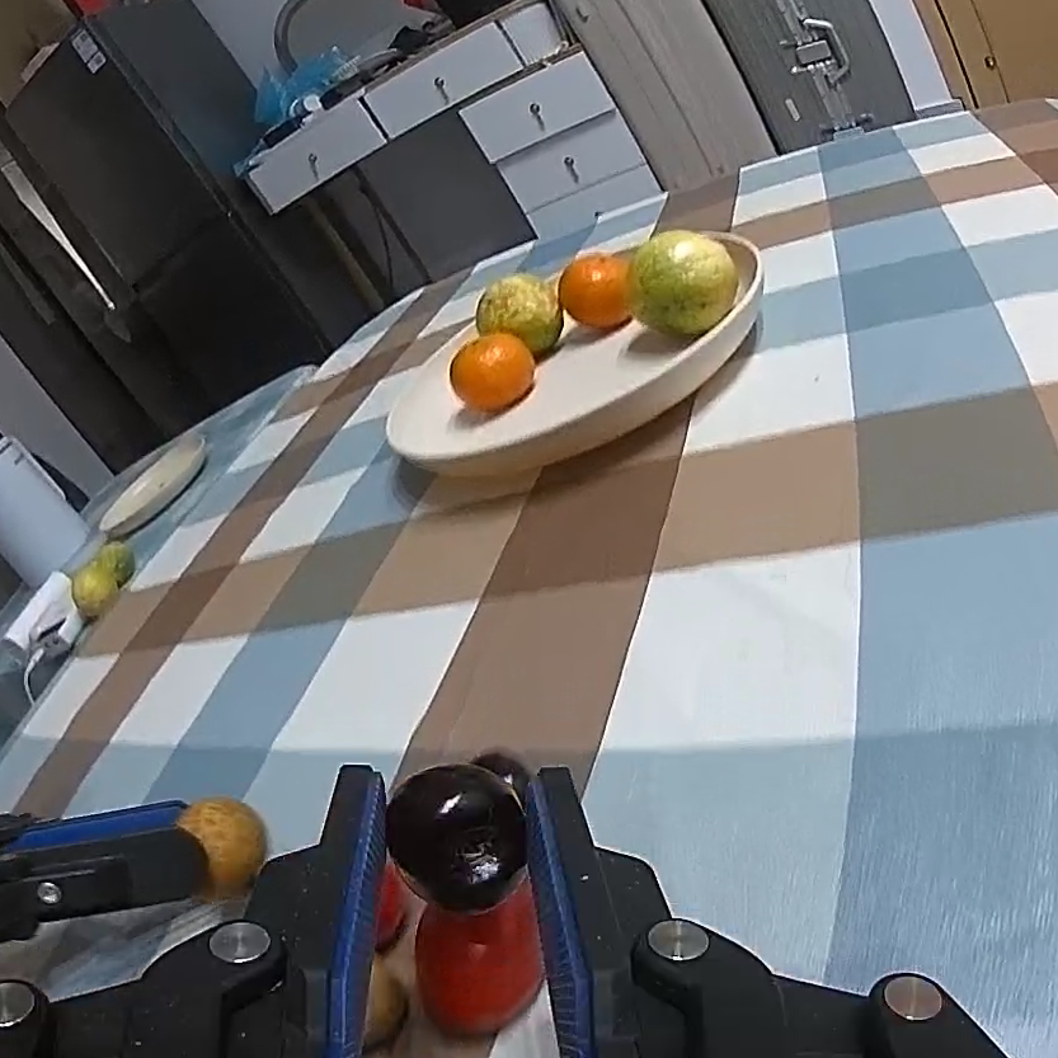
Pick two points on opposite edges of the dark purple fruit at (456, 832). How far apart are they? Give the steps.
Actual span ≈ 2.5 cm
Edge pixels: (456, 765), (456, 911)
Span in the image = 911 − 765 = 146 px
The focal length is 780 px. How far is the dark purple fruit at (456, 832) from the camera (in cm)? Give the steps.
Depth = focal length × actual span / span in the image = 780 × 2.5 / 146 = 13.4 cm
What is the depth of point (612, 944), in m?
0.08
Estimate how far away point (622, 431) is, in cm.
28.5
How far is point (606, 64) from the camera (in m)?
1.43
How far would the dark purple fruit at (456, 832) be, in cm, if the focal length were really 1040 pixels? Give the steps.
Depth = focal length × actual span / span in the image = 1040 × 2.5 / 146 = 17.8 cm
